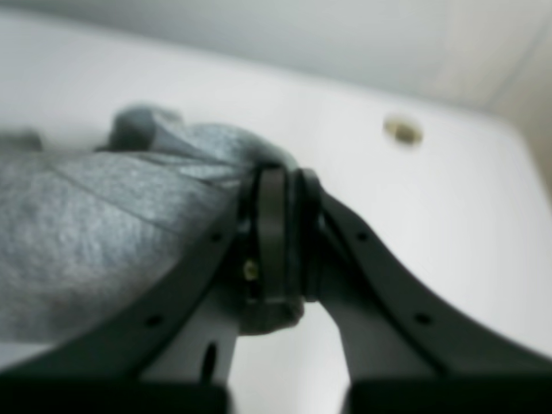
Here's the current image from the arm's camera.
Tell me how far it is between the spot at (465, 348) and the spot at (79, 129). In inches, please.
About 16.8 in.
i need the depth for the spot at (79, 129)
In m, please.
About 0.373 m.
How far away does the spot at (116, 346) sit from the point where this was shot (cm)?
About 5.4 cm.
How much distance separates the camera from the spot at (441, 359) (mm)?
About 49 mm.
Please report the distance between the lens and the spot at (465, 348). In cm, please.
About 5.1 cm.
